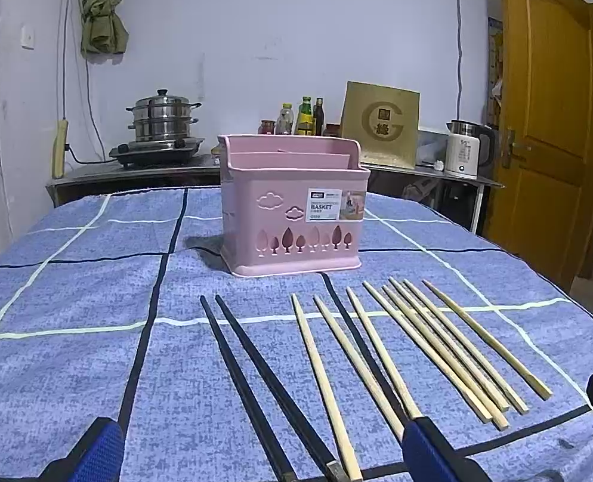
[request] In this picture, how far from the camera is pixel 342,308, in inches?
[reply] 12.5
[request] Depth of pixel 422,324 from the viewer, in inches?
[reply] 11.6
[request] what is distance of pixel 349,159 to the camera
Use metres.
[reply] 0.419
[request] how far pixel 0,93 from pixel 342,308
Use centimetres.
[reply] 124.0
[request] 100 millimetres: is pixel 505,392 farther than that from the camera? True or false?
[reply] true
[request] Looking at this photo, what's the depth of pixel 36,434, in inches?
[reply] 5.8
